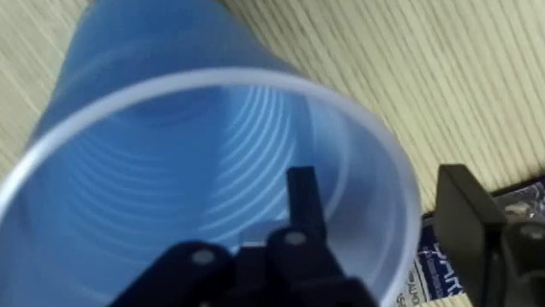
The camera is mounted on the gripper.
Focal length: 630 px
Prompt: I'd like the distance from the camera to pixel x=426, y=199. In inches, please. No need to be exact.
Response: From where the picture was taken, pixel x=426, y=199 is about 11 inches away.

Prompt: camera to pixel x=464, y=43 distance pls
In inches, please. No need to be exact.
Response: Measured from the camera, pixel x=464, y=43 is 9 inches away.

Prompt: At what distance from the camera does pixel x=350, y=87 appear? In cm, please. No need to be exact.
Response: The depth of pixel x=350, y=87 is 24 centimetres.

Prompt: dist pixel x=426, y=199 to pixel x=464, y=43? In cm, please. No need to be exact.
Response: The 3D distance between pixel x=426, y=199 and pixel x=464, y=43 comes to 7 centimetres.

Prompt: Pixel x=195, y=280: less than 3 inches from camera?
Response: No.

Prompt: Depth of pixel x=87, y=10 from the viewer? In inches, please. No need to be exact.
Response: In camera coordinates, pixel x=87, y=10 has a depth of 9 inches.

